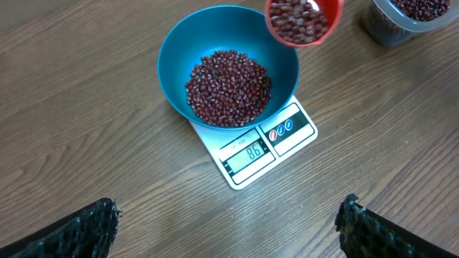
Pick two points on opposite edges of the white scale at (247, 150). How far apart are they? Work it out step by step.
True size ≈ 15.1 cm
Opposite edges: (213, 158), (299, 104)
Size in pixels = √((299 − 213)² + (158 − 104)²) = 102 px
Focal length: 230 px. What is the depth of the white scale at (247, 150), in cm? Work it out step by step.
Depth = focal length × true size / size in pixels = 230 × 15.1 / 102 = 34.0 cm
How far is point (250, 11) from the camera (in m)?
0.297
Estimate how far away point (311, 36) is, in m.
0.221
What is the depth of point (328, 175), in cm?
34.0
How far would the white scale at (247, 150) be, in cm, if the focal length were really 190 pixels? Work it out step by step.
Depth = focal length × true size / size in pixels = 190 × 15.1 / 102 = 28.1 cm
